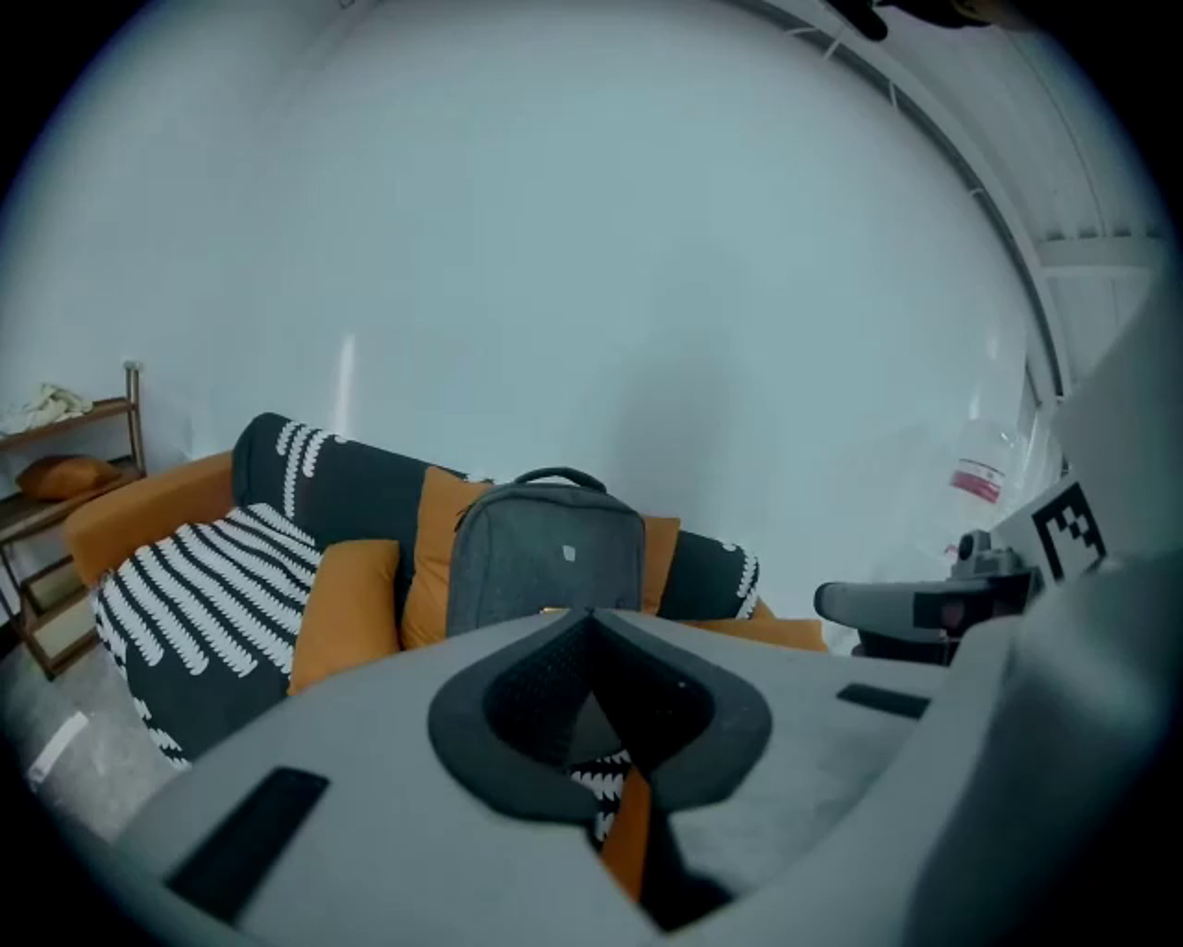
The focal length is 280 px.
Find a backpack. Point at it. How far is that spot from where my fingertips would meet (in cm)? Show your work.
Where the fingertips would meet: at (610, 600), depth: about 11.0 cm
Backpack: at (536, 548), depth: about 35.2 cm
Forward = object depth - fingertip depth = 35.2 - 11.0 = 24.2 cm
Right of the fingertips: about -7.8 cm
Down from the fingertips: about 4.5 cm
Distance = sqrt(forward^2 + right^2 + down^2) = sqrt(24.2^2 + (-7.8)^2 + 4.5^2) = 25.8 cm
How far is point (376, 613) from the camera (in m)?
0.400
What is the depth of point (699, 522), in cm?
68.4
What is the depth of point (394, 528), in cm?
57.9
